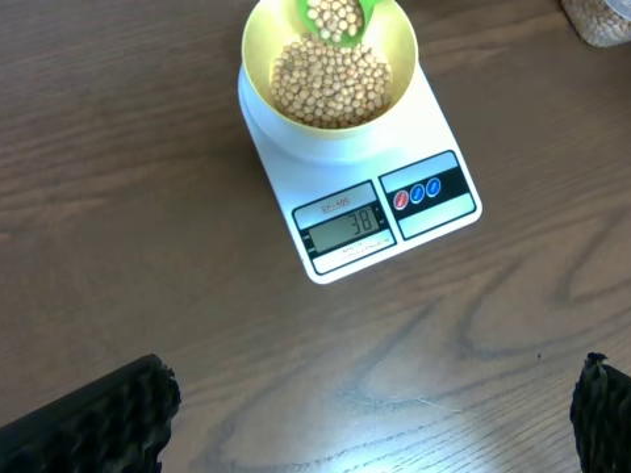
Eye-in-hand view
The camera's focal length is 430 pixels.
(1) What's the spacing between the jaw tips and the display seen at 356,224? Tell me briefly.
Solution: My estimate: 24.2 cm.
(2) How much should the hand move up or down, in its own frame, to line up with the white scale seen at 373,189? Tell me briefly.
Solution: Move the gripper 4.2 cm down.
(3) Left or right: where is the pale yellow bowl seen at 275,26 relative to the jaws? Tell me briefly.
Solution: Left.
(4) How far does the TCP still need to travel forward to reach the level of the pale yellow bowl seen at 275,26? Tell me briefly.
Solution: About 27.1 cm, forward only.
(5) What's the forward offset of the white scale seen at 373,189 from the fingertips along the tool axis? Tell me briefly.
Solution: Approximately 24.8 cm.
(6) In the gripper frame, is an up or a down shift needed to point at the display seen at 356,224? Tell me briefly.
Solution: It's down in the gripper's frame.
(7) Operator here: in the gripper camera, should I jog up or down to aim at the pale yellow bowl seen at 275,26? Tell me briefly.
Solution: Up.
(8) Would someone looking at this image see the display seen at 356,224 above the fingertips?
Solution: Yes.
